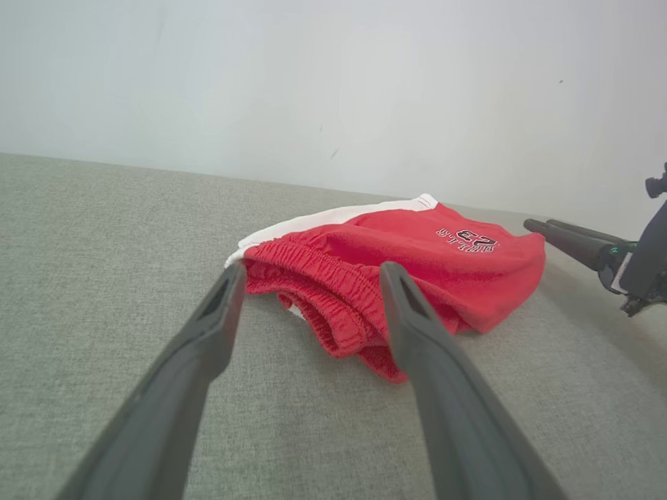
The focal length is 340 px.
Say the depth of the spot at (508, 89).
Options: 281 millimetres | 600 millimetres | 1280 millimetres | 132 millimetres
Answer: 600 millimetres
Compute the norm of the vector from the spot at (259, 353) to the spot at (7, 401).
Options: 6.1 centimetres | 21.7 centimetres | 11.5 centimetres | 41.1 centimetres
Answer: 11.5 centimetres
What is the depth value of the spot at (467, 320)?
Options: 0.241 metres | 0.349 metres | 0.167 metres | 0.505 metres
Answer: 0.241 metres
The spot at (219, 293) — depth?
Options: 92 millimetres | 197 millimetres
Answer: 92 millimetres
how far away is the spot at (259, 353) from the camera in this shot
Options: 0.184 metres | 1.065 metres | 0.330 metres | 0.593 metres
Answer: 0.184 metres
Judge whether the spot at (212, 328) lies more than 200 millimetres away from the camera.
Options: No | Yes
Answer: No
